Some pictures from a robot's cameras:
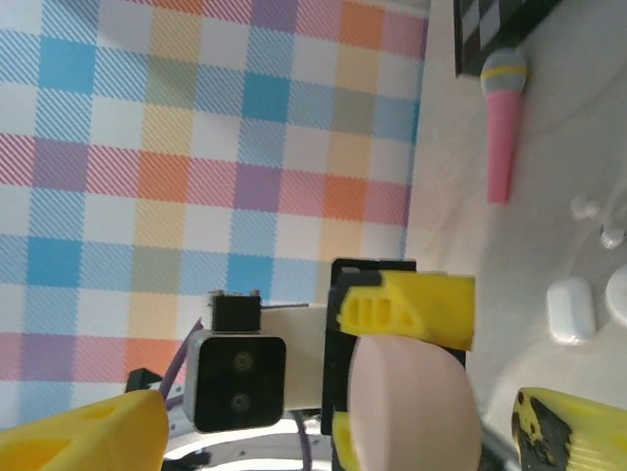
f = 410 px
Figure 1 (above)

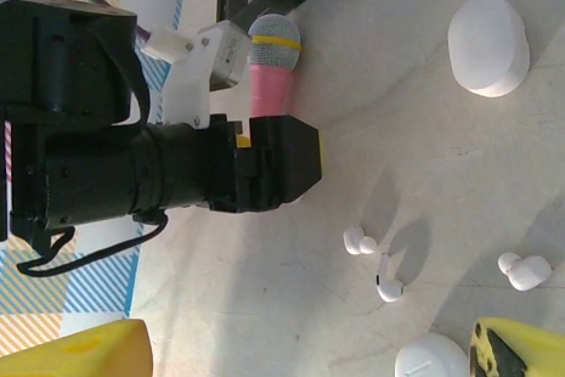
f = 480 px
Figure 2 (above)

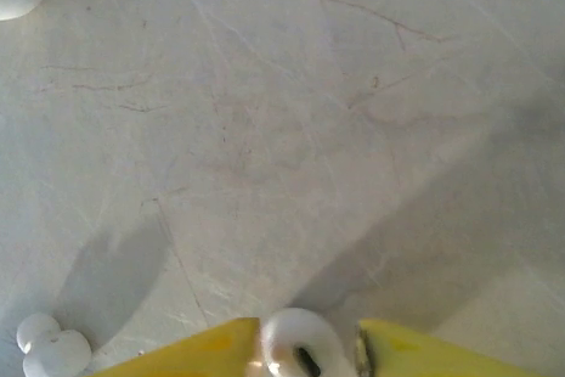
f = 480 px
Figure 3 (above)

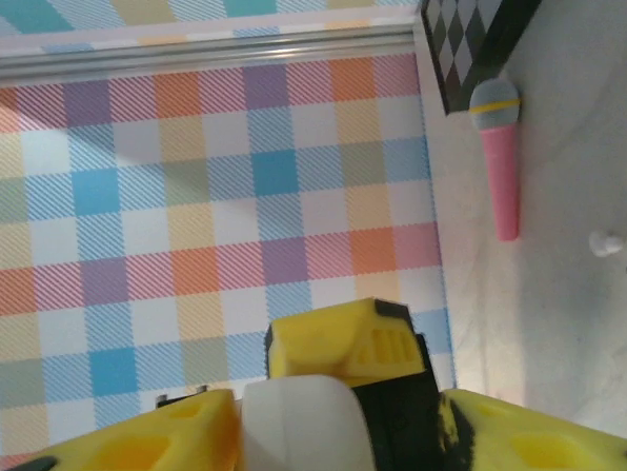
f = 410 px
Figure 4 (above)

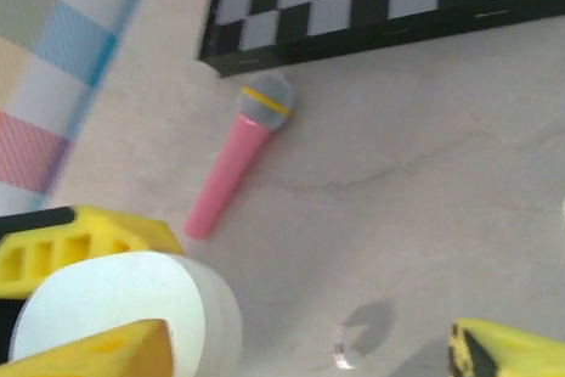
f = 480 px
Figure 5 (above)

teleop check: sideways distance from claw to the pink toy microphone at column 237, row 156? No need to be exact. Left: 6 cm
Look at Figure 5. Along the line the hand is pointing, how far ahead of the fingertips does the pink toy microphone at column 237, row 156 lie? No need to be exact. 35 cm
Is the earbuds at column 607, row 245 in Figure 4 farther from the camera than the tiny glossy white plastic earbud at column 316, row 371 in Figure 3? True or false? True
